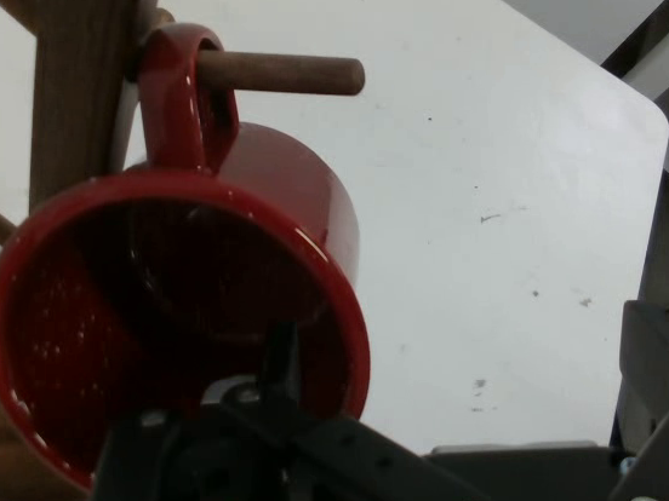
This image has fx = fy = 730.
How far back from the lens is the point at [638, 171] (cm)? 72.9
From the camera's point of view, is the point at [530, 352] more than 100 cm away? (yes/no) No.
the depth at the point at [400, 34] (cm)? 68.9
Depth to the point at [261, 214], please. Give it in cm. 16.6
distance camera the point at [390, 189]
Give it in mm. 590
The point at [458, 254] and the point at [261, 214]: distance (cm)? 43.4
